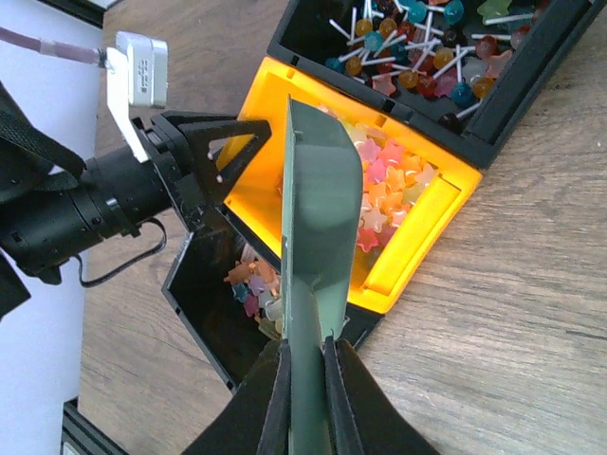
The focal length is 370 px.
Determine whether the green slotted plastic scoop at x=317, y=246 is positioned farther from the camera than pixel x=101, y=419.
No
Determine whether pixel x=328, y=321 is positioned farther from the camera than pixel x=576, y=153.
No
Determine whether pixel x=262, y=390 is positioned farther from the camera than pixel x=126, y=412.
No
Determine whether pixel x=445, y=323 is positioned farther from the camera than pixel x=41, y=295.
No
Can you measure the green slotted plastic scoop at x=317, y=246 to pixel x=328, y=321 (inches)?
~1.3 inches
